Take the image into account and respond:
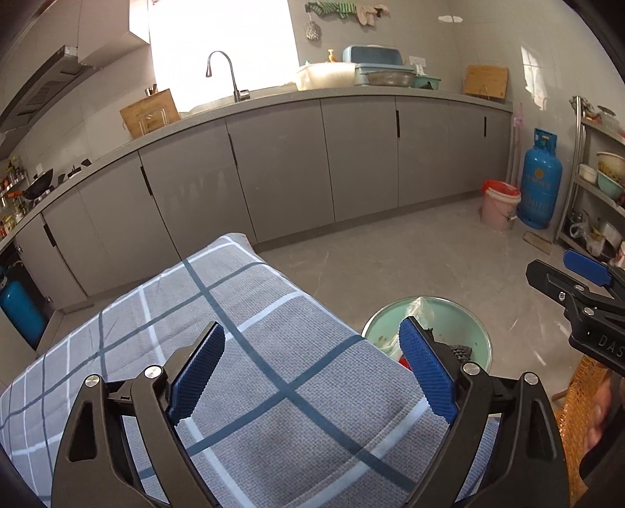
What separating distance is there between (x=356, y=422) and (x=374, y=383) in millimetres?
43

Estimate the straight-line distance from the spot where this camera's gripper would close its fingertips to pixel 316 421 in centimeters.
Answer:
12.0

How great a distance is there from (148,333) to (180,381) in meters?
0.295

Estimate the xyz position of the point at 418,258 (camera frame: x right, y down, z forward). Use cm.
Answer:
(52.4, 1.1, 108.9)

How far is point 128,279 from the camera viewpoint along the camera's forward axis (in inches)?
43.27

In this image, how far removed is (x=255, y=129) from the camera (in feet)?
3.010

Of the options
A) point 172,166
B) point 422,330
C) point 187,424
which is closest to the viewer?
point 422,330

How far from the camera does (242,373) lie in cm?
22.8

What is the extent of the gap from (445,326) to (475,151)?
1500 mm

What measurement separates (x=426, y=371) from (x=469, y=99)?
5.551 ft

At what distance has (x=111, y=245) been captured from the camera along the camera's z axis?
3.174ft

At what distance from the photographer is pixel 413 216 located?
1396 mm

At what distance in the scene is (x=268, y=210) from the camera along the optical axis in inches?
45.11

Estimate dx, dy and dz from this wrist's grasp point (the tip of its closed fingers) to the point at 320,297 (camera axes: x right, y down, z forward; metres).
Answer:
(0.045, 0.138, 0.855)

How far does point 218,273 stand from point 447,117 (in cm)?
146.6

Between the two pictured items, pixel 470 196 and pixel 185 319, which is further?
pixel 470 196

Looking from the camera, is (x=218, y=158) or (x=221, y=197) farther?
(x=221, y=197)

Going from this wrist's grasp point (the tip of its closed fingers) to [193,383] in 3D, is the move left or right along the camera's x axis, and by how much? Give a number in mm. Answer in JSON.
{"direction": "left", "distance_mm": 43}

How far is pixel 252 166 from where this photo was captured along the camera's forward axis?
3.300ft

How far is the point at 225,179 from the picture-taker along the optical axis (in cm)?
100.2

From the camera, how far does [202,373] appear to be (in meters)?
0.081

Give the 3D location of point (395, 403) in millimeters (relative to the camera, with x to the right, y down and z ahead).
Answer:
(76, 132, 176)

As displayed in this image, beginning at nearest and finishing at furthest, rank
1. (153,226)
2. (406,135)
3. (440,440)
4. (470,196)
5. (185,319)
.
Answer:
1. (440,440)
2. (185,319)
3. (153,226)
4. (406,135)
5. (470,196)

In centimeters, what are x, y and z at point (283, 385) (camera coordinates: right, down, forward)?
(-2.6, 12.7, 21.3)

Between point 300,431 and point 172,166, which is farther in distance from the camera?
point 172,166

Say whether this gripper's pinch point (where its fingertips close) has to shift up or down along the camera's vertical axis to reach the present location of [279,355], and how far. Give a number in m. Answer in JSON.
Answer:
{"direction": "down", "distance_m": 0.072}

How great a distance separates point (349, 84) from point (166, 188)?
97.6 cm
